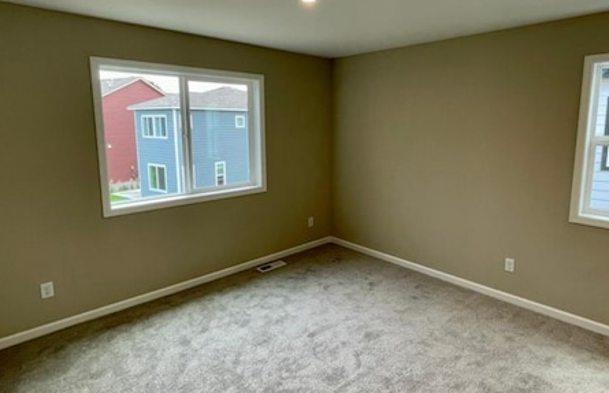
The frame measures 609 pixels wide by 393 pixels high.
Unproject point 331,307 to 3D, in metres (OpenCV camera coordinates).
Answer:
(0.25, 0.97, 3.46)

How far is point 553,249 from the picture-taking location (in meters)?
3.15

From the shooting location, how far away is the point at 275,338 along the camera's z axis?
9.77 ft

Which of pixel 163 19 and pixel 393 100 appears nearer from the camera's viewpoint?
pixel 163 19

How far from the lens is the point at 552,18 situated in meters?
2.95

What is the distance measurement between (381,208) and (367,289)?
3.71 feet

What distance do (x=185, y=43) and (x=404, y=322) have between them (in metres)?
3.07

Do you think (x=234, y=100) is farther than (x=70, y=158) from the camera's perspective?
Yes

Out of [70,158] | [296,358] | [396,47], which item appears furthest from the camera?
[396,47]

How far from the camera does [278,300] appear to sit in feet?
11.9

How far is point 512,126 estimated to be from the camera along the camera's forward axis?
3322mm

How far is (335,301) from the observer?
356 centimetres

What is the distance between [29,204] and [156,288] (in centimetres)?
123

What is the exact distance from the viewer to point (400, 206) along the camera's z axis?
4387mm

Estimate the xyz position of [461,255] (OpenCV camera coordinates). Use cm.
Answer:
(156, 58, 383)

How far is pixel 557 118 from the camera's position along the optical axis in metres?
3.03

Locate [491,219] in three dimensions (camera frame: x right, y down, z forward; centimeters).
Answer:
(172, 21, 356)

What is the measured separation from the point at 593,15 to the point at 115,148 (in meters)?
3.82

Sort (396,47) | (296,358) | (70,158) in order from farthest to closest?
(396,47), (70,158), (296,358)

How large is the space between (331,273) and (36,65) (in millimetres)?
3038

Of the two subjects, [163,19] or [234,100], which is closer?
[163,19]

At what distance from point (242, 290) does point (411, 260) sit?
1.84 m

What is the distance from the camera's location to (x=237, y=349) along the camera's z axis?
112 inches
